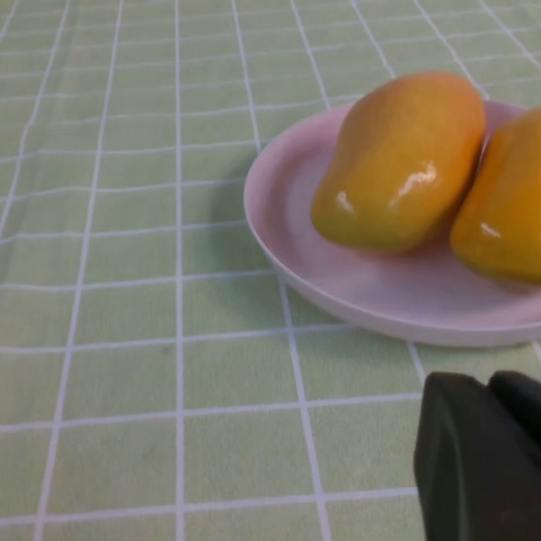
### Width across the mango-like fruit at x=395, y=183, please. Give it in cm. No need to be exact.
approx. 6 cm

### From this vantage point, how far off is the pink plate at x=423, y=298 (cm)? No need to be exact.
approx. 29 cm

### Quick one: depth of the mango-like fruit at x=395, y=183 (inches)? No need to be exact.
approx. 11 in

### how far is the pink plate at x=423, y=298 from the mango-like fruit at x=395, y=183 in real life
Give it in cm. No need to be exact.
approx. 5 cm

